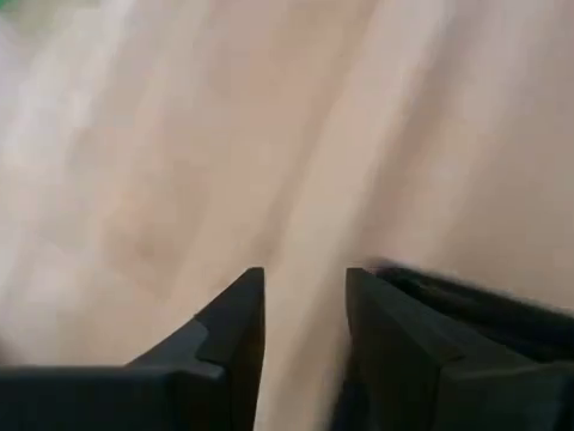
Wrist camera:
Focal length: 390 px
the spot at (407, 376) depth ... 7.0cm
the spot at (343, 93) vs the spot at (516, 322) depth delta ... 8.6cm
the spot at (310, 36) camera distance ... 24.8cm
the spot at (147, 343) z distance from camera ... 26.0cm
direct distance the spot at (560, 140)–the spot at (310, 36) ... 15.2cm
distance the spot at (516, 322) to the spot at (147, 343) ... 21.8cm
the spot at (470, 87) observed depth ... 21.5cm
measured depth of the spot at (560, 140) ... 19.9cm
